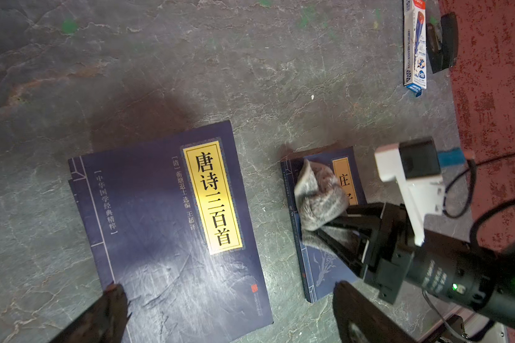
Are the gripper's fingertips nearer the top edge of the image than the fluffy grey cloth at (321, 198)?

no

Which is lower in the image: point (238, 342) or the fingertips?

point (238, 342)

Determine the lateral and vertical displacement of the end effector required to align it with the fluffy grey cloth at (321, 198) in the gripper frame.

4.2 inches right and 1.8 inches down

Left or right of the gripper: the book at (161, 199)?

left

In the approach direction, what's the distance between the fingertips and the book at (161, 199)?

3.3 inches

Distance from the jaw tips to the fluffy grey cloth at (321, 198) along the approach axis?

5.7 inches

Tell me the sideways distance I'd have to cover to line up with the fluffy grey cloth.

4.2 inches right

